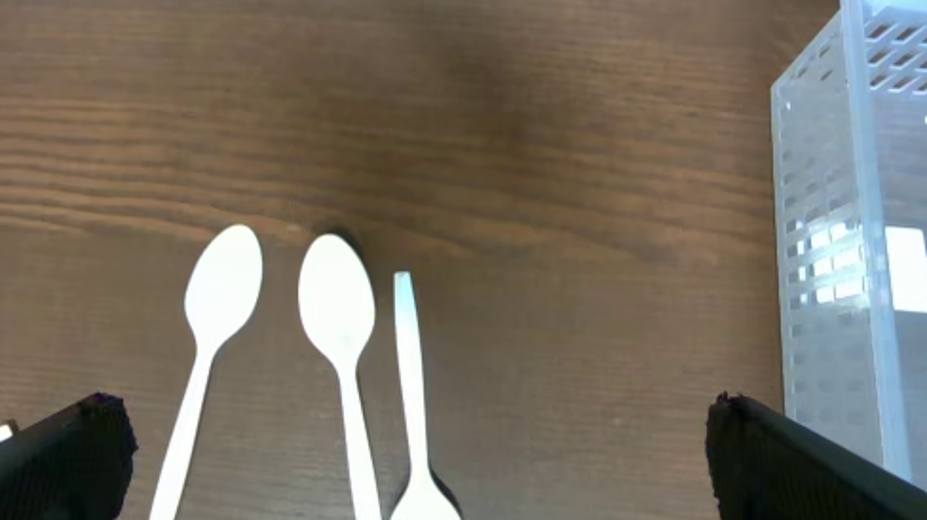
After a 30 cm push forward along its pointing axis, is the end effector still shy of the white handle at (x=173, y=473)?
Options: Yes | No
No
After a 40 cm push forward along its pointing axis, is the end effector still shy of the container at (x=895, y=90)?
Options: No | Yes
No
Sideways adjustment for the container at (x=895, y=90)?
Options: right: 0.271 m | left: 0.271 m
right: 0.271 m
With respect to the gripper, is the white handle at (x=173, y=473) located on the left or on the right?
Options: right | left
left
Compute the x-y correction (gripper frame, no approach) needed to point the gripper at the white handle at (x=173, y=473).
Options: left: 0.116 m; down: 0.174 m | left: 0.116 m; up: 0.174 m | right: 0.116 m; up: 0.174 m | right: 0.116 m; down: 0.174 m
left: 0.116 m; down: 0.174 m
